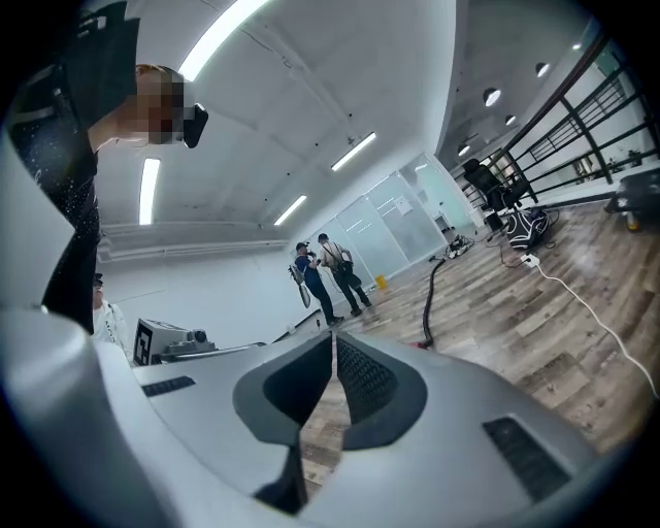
### I need to know: is the hose located at <427, 300> nearer the camera than the spot at pixel <241, 129> is? (yes/no)
Yes

### how far is the spot at pixel <241, 129> from the hose located at <427, 300> in real life
Measure in metres.
Approx. 3.98 meters

### Would you say the spot at pixel <220, 290> lies more than 5 meters from where the camera is? (yes/no)
No

### Distance of the spot at pixel <255, 193> from the lens (metres)?
Approx. 3.87 meters

### Give me the depth of the spot at pixel <387, 242>. Measure in metres.
Approx. 4.19 meters

### Need depth of the spot at pixel <395, 178> from the camera. Measure in metres.
Approx. 3.85 meters

### Tell me the distance from the viewpoint to the spot at pixel <194, 237>. Measure in metres.
Approx. 3.22 meters

